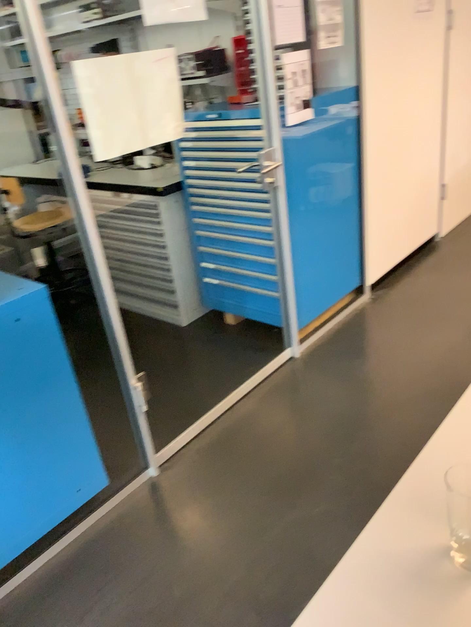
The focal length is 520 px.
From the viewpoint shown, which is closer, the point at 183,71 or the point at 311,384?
the point at 311,384

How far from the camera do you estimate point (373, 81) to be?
2865 millimetres

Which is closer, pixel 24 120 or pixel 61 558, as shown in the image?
pixel 61 558

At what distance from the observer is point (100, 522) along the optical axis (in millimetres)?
1931

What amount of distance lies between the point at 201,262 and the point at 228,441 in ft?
4.28

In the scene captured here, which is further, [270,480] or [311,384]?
[311,384]

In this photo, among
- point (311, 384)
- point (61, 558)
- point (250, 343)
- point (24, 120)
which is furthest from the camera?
point (24, 120)

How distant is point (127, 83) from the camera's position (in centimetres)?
171

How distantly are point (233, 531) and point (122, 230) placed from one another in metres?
2.15

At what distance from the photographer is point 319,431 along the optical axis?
225 cm

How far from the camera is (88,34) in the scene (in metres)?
3.86

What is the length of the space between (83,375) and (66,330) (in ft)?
1.92

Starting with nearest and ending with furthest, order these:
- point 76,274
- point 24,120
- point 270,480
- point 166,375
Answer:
point 270,480, point 166,375, point 76,274, point 24,120

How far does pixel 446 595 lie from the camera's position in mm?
784

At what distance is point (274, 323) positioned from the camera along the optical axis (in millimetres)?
3043

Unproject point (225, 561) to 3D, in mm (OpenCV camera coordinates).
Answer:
(-29, 843, 1725)

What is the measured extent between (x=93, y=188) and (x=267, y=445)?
6.72ft

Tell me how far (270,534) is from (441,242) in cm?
289

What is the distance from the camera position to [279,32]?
88.3 inches

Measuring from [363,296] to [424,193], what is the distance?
967 millimetres

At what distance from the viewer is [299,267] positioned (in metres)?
2.73

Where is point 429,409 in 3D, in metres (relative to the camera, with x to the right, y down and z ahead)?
(0.85, 0.45, 2.27)

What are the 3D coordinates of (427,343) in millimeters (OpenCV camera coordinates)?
(1013, 191, 2742)
